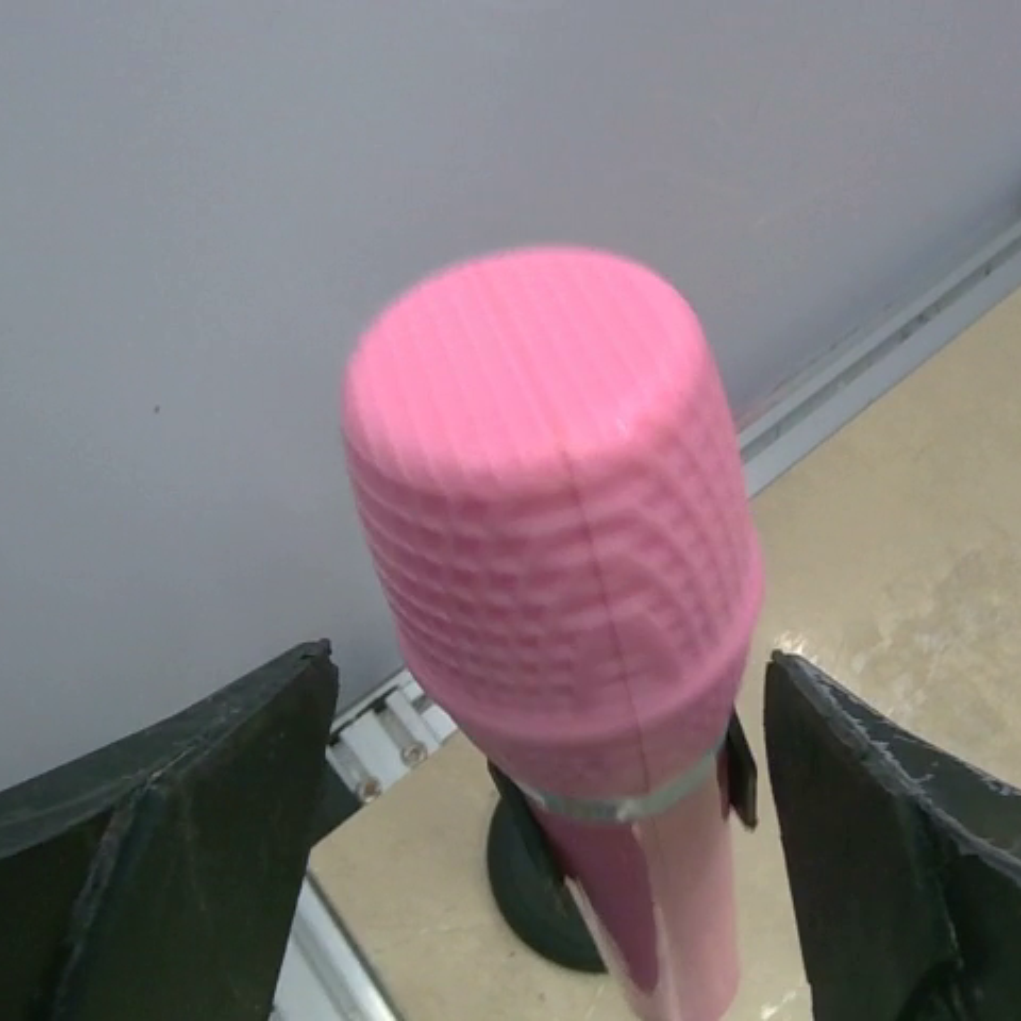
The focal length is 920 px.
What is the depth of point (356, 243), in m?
0.30
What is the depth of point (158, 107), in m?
0.23
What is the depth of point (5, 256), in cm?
22.9
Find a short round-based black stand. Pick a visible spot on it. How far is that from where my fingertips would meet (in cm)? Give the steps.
Where the fingertips would meet: pixel (551, 668), depth ≈ 14.8 cm
Short round-based black stand: pixel (539, 913), depth ≈ 42.5 cm
Ahead = object depth − fingertip depth = 42.5 − 14.8 = 27.7 cm
Right of the fingertips ≈ -2.1 cm
Down from the fingertips ≈ 16.0 cm
Total distance = √(ahead² + right² + down²) = √(27.7² + (-2.1)² + 16.0²) = 32.1 cm
